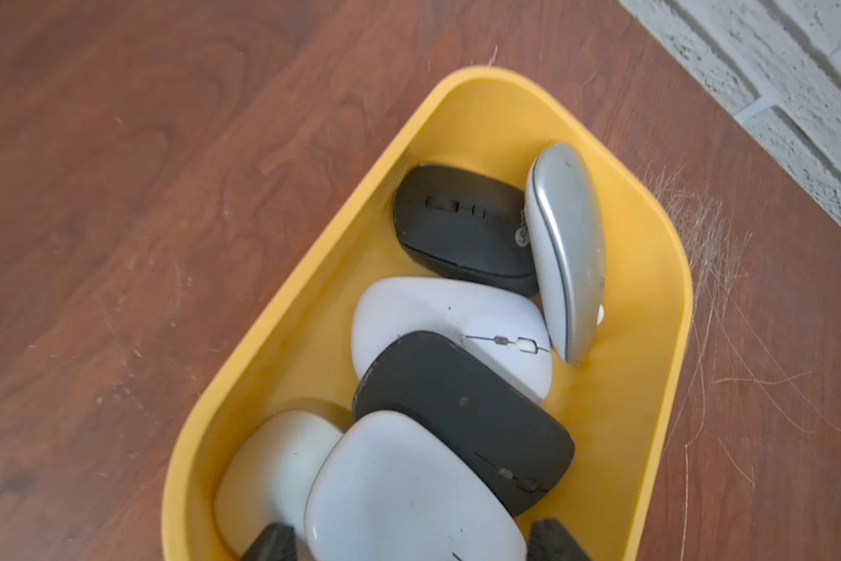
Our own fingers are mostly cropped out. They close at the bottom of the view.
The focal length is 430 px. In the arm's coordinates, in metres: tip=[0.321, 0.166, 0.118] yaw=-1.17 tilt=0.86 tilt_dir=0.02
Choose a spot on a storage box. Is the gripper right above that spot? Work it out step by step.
Storage box: at (485, 121)
Spot straight below the gripper: (348, 516)
Gap right in the picture ≈ 0.065 m
Gap up in the picture ≈ 0.174 m
Picture right, in the arm's axes = (cos(yaw), sin(yaw)) = (cos(-1.17), sin(-1.17)) = (0.390, -0.921)
Picture up, in the arm's axes = (-sin(yaw), cos(yaw)) = (0.921, 0.390)
Move = gap right × picture right + gap up × picture up = 0.065 × (0.390, -0.921) + 0.174 × (0.921, 0.390) = (0.186, 0.008) m
Goal = tip + move = (0.321, 0.166) + (0.186, 0.008) = (0.507, 0.174) m
Distance to move = √(0.186² + 0.008²) = 0.186 m
Lined up (within 0.02 m)? 0.186 ≥ 0.02, so no
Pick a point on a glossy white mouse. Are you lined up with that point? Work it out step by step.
Glossy white mouse: at (490, 320)
Spot straight below the gripper: (348, 516)
Gap right in the picture ≈ 0.073 m
Gap up in the picture ≈ 0.079 m
Picture right, in the arm's axes = (cos(yaw), sin(yaw)) = (cos(-1.17), sin(-1.17)) = (0.390, -0.921)
Picture up, in the arm's axes = (-sin(yaw), cos(yaw)) = (0.921, 0.390)
Move = gap right × picture right + gap up × picture up = 0.073 × (0.390, -0.921) + 0.079 × (0.921, 0.390) = (0.101, -0.036) m
Goal = tip + move = (0.321, 0.166) + (0.101, -0.036) = (0.422, 0.130) m
Distance to move = √(0.101² + (-0.036)²) = 0.107 m
Lined up (within 0.02 m)? 0.107 ≥ 0.02, so no
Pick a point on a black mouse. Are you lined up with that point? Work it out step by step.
Black mouse: at (425, 379)
Spot straight below the gripper: (348, 516)
Gap right in the picture ≈ 0.034 m
Gap up in the picture ≈ 0.046 m
Picture right, in the arm's axes = (cos(yaw), sin(yaw)) = (cos(-1.17), sin(-1.17)) = (0.390, -0.921)
Picture up, in the arm's axes = (-sin(yaw), cos(yaw)) = (0.921, 0.390)
Move = gap right × picture right + gap up × picture up = 0.034 × (0.390, -0.921) + 0.046 × (0.921, 0.390) = (0.056, -0.013) m
Goal = tip + move = (0.321, 0.166) + (0.056, -0.013) = (0.377, 0.153) m
Distance to move = √(0.056² + (-0.013)²) = 0.057 m
Lined up (within 0.02 m)? 0.057 ≥ 0.02, so no
